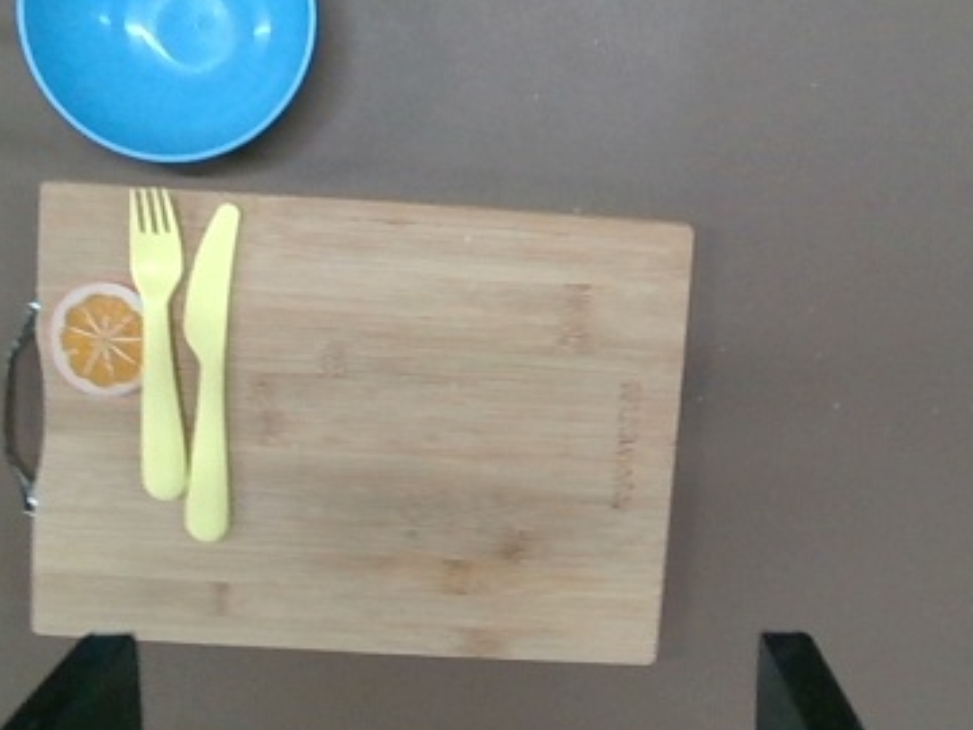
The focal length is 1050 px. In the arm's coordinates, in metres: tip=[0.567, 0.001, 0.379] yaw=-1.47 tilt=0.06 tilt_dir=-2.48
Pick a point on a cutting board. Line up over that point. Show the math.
Cutting board: at (431, 415)
Where the gripper would land: (471, 279)
Offset right in the picture: about -0.022 m
Offset up in the picture: about -0.069 m
Picture right, in the arm's axes = (cos(yaw), sin(yaw)) = (cos(-1.47), sin(-1.47)) = (0.101, -0.995)
Picture up, in the arm's axes = (-sin(yaw), cos(yaw)) = (0.995, 0.101)
Move = offset right * picture right + offset up * picture up = -0.022 * (0.101, -0.995) + (-0.069) * (0.995, 0.101) = (-0.071, 0.015) m
New position = tip + move = (0.567, 0.001) + (-0.071, 0.015) = (0.496, 0.016) m
Distance to move = sqrt((-0.071)^2 + 0.015^2) = 0.073 m
Lined up already (within 0.02 m)? 0.073 >= 0.02, so no
